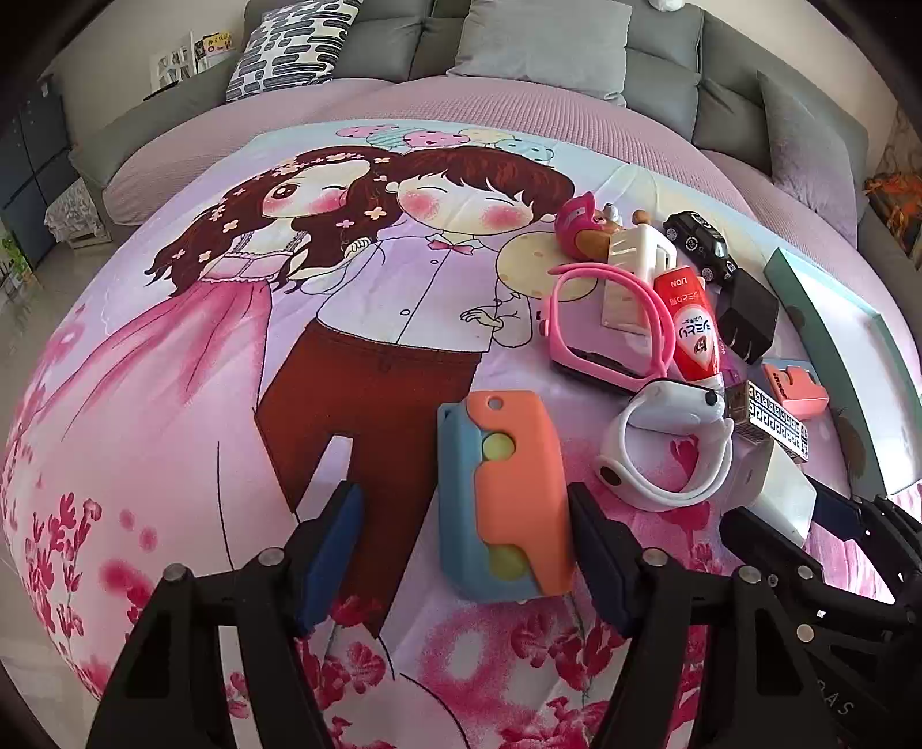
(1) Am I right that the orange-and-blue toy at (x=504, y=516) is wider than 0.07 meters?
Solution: no
